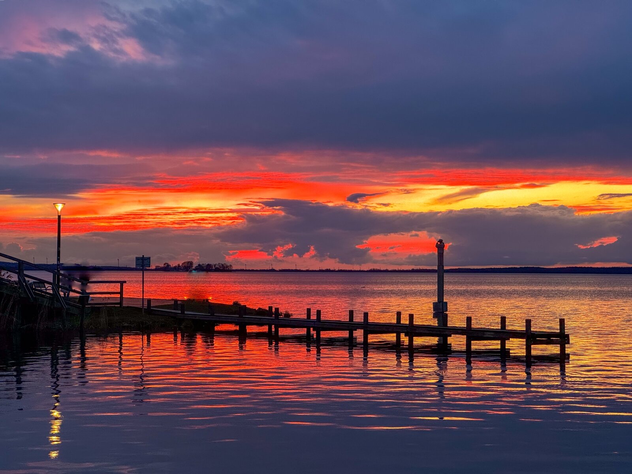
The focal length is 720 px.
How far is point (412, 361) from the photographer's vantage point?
104ft

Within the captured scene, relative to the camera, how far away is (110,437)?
589 inches

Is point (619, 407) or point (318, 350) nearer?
point (619, 407)

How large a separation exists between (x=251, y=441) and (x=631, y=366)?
71.0ft

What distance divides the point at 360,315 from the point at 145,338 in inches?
1335

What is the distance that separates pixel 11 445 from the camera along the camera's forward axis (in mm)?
14180

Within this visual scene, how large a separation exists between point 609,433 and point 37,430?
1270 centimetres

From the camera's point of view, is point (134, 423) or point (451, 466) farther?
point (134, 423)

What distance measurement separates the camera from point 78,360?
29.6m

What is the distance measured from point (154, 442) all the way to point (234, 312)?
39021mm

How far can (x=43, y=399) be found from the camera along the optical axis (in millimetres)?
19812

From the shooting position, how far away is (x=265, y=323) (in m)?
42.3

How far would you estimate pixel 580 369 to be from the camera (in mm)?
29469

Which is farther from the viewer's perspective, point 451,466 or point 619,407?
point 619,407

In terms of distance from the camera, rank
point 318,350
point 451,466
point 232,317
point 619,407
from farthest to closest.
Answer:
point 232,317 → point 318,350 → point 619,407 → point 451,466

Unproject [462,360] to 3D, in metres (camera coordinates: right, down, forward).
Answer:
(6.65, 5.63, 32.56)

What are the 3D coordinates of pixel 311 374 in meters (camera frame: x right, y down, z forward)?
(-0.17, 5.09, 26.53)

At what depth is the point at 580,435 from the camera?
15.8 metres

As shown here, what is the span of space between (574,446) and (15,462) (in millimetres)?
10940

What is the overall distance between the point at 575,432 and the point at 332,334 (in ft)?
102

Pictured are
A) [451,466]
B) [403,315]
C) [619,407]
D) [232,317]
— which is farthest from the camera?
[403,315]

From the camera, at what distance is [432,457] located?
13.7 metres

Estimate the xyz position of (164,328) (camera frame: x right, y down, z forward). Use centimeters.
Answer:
(-968, 586, 4591)
